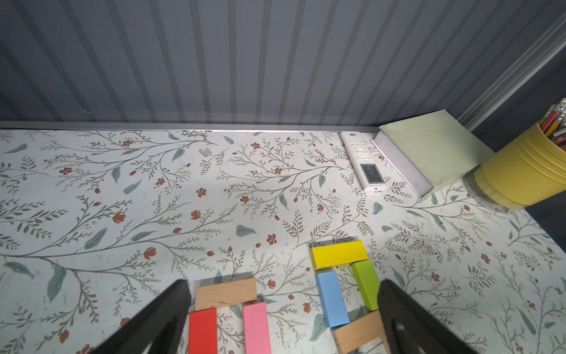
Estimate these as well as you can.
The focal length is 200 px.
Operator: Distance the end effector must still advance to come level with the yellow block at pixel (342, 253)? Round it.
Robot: 0.16 m
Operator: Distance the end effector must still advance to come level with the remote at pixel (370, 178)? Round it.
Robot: 0.30 m
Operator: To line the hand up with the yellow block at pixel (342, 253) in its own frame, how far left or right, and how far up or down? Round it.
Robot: 0.09 m right, then 0.15 m down
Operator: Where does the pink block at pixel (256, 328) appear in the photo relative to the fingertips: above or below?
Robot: Below
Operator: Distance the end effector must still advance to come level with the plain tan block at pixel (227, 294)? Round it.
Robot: 0.10 m
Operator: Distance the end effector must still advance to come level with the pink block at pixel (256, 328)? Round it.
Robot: 0.07 m
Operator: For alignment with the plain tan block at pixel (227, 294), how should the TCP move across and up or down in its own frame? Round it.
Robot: 0.07 m left, then 0.15 m down
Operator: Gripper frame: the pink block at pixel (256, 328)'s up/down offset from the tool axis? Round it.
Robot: 0.17 m down
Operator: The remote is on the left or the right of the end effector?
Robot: Right
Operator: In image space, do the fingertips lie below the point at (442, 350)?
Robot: No
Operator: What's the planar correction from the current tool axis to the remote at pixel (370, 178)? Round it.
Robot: 0.18 m right, then 0.10 m down
